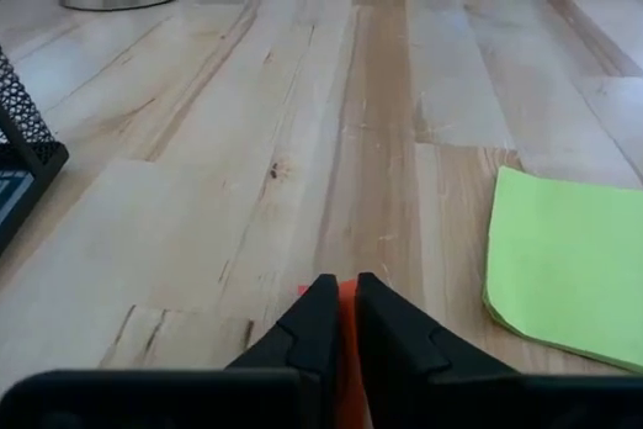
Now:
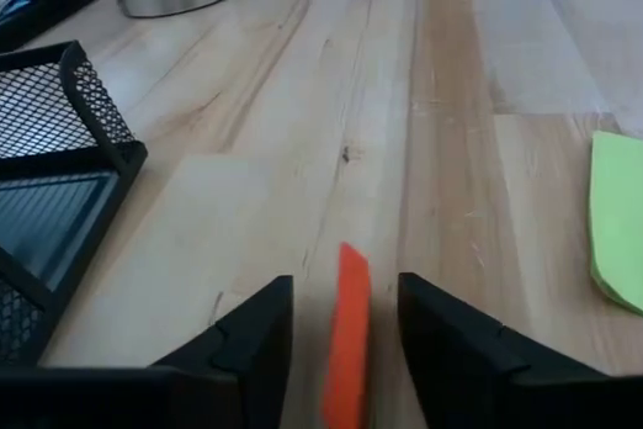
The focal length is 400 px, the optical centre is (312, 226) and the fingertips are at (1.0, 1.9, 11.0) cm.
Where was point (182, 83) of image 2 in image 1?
[115, 84]
